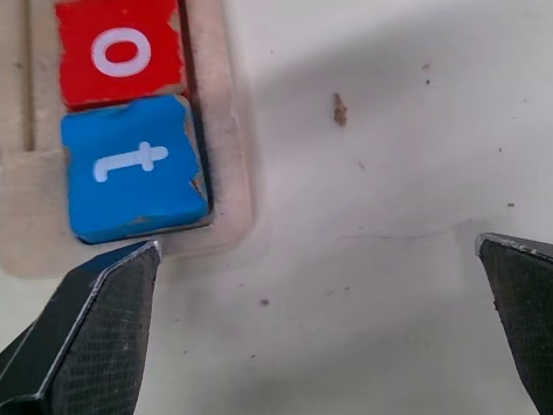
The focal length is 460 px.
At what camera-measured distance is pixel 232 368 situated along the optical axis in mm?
106

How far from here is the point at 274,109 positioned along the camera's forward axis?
12.5 cm

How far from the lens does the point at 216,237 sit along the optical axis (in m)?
0.114

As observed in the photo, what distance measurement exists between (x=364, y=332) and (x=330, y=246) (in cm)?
2.2

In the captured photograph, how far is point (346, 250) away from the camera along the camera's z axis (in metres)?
0.115

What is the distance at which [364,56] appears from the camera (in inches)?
5.13

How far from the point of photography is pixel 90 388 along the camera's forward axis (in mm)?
65

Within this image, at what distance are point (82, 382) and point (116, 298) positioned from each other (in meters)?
0.016

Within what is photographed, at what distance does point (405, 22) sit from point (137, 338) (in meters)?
0.111

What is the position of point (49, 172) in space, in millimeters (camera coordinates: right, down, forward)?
(-58, -9, 118)

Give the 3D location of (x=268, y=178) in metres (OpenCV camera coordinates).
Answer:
(-0.002, -0.008, 0.119)

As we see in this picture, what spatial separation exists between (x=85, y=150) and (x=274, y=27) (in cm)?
6.3

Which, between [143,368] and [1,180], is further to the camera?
[1,180]

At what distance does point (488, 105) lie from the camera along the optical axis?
126 millimetres

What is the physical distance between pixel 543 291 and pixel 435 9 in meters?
0.092

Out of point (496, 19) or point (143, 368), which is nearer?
point (143, 368)

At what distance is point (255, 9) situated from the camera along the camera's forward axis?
0.134 m

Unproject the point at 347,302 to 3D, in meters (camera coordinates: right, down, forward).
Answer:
(0.017, 0.023, 0.112)

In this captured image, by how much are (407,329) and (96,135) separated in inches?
3.41

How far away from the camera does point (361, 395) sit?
0.345 ft
